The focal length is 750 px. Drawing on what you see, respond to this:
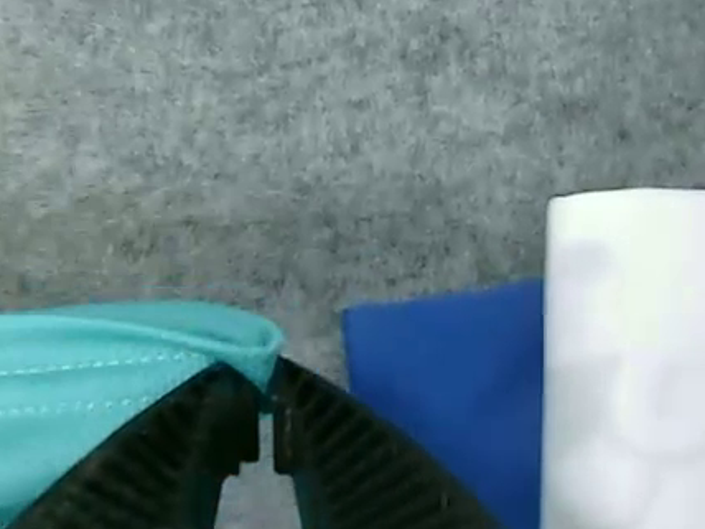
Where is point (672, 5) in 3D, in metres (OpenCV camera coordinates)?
(0.070, -0.057, 0.171)

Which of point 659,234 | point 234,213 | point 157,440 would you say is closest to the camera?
point 157,440

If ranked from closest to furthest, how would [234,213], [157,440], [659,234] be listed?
[157,440], [659,234], [234,213]

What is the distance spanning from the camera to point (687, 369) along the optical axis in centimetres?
13.7

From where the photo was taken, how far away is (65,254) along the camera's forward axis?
166 mm

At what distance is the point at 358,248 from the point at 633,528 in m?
0.08

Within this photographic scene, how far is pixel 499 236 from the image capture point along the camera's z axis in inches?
6.55

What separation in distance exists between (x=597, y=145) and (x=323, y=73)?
0.204 feet

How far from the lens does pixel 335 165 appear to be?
6.60 inches

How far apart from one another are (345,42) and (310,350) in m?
0.07

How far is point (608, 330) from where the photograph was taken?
14.1 centimetres

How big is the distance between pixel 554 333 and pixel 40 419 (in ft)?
0.34

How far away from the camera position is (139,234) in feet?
0.55

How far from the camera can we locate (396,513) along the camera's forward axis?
9.7 centimetres

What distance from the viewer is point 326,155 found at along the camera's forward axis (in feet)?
0.55

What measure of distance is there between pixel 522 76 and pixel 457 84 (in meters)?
0.01

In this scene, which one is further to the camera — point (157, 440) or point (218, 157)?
point (218, 157)

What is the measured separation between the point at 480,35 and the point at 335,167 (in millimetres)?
43

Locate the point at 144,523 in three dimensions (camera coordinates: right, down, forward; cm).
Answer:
(-2.6, 3.2, 9.1)

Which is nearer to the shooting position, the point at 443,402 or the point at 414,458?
the point at 414,458

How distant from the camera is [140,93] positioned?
0.17m

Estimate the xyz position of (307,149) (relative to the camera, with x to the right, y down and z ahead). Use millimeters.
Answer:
(-10, -26, 168)

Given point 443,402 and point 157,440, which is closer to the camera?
point 157,440
